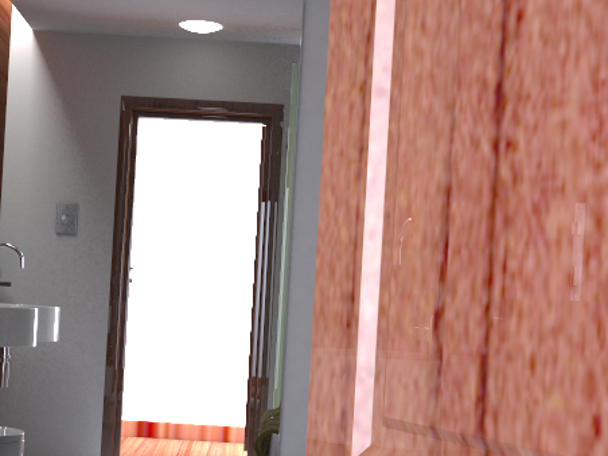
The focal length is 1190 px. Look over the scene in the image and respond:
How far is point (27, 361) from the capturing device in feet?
12.3

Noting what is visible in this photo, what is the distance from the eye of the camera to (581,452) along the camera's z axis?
0.79 metres

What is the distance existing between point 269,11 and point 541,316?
3116mm

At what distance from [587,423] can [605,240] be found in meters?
0.12

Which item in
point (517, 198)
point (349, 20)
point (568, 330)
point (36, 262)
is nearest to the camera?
point (568, 330)

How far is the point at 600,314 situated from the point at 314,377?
0.38m

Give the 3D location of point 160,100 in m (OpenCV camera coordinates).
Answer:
(-0.46, -0.41, 3.82)

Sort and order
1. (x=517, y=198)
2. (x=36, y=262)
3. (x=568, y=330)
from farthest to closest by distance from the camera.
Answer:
(x=36, y=262), (x=517, y=198), (x=568, y=330)

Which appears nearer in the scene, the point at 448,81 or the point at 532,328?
the point at 532,328

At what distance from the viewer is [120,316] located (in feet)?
12.4

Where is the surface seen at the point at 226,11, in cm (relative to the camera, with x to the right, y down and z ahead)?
(-25, -69, 385)

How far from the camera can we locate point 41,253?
3767mm

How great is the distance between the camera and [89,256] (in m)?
3.78

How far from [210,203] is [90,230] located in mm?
392

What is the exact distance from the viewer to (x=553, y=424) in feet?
2.70

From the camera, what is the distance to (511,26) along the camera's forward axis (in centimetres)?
90

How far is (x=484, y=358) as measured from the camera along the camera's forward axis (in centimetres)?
89

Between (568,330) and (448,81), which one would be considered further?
(448,81)

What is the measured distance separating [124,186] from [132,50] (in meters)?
0.44

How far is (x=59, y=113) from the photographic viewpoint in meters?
3.80

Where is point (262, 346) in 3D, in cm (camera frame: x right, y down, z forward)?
(-13, 38, 379)

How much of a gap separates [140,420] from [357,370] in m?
2.81

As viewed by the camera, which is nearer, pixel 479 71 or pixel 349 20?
pixel 479 71
